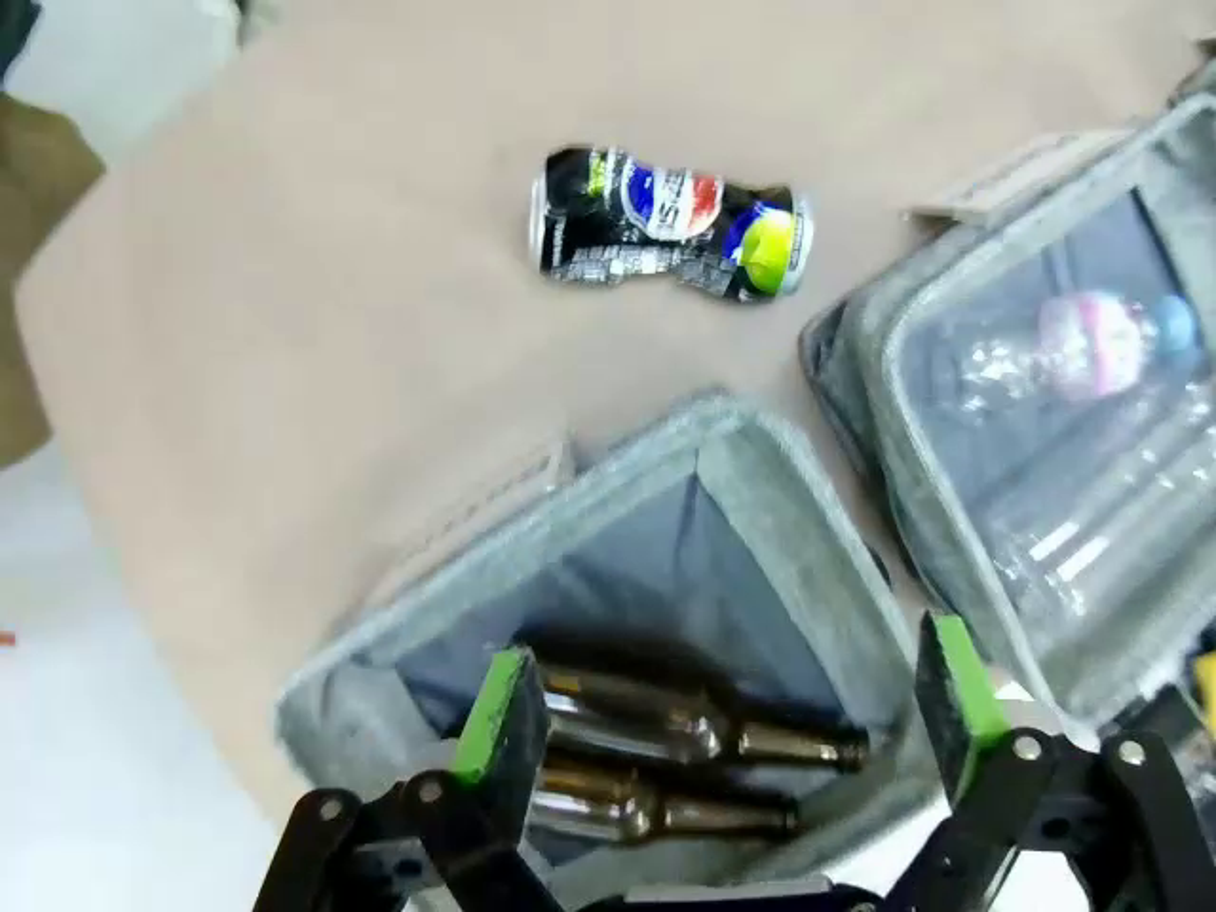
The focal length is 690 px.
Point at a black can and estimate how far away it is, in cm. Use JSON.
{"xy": [669, 223], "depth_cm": 30.4}
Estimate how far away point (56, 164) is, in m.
0.517
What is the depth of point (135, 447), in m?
0.383
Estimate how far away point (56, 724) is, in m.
0.545
